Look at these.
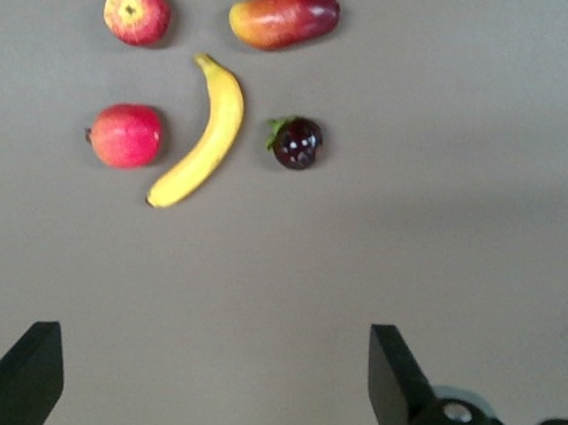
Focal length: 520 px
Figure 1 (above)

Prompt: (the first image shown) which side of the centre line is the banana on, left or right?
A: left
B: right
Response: A

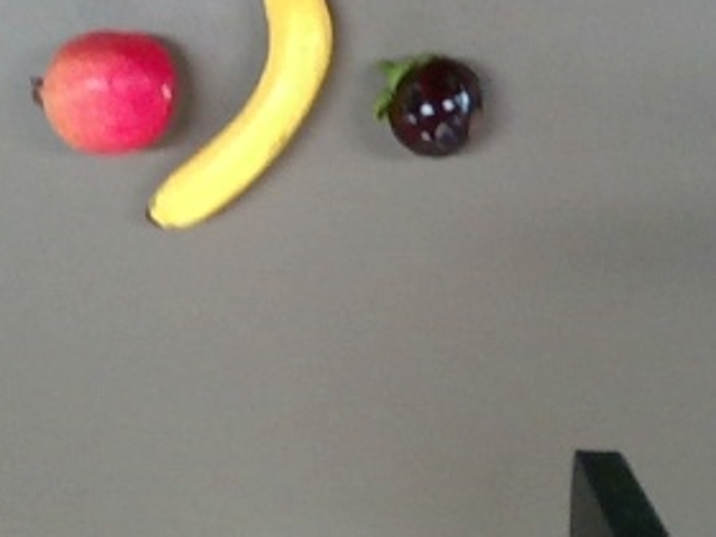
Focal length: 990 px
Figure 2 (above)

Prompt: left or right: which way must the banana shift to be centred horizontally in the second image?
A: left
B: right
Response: B

